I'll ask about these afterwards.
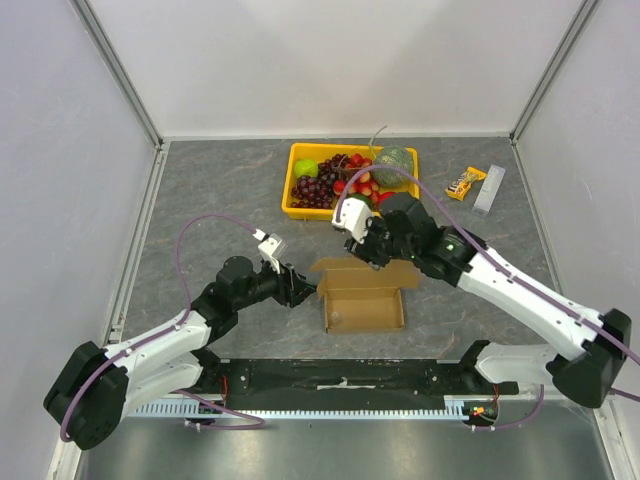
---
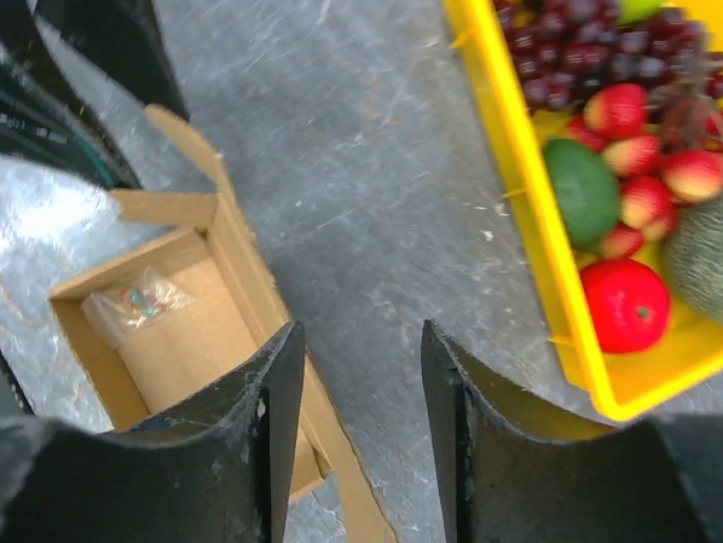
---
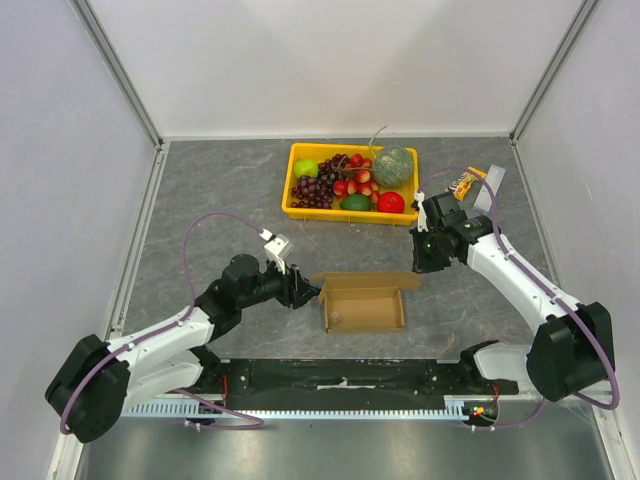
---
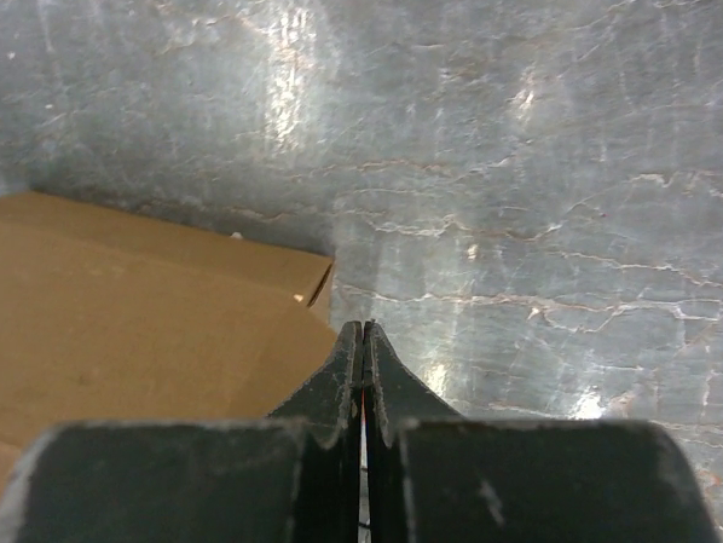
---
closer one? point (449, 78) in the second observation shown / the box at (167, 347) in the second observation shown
The box at (167, 347) in the second observation shown
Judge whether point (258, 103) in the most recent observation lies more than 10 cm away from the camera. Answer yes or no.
Yes
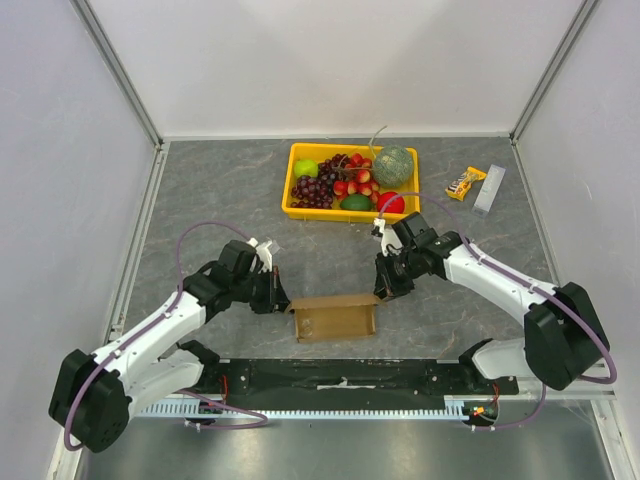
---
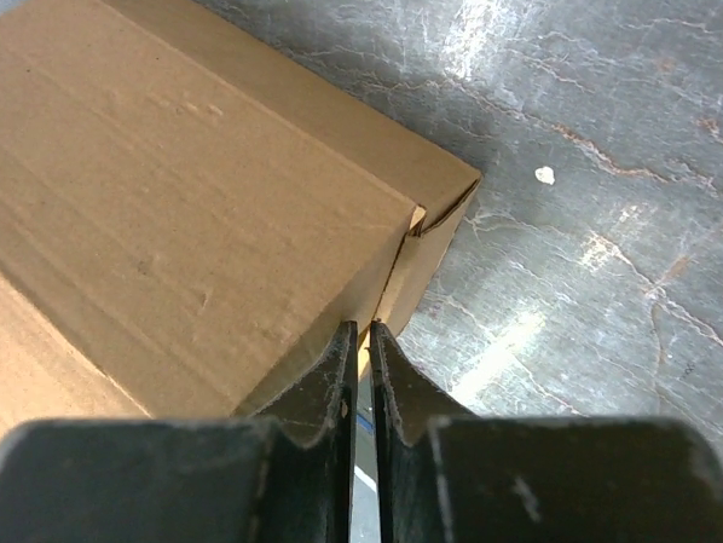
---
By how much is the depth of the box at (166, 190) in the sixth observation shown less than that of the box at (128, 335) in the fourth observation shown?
3.5 cm
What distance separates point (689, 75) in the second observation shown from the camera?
33.2 cm
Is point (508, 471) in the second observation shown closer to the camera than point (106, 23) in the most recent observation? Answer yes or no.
Yes
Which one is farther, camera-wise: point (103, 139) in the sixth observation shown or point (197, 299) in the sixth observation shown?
Point (103, 139) in the sixth observation shown
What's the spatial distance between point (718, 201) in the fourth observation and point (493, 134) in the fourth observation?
9.7 cm
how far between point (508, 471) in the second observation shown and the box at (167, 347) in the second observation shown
31.0 cm
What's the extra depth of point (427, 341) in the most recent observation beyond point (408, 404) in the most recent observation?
16.2 cm
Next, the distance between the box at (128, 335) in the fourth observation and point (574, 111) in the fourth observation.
19.5 cm
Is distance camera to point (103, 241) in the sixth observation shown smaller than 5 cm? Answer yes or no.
No
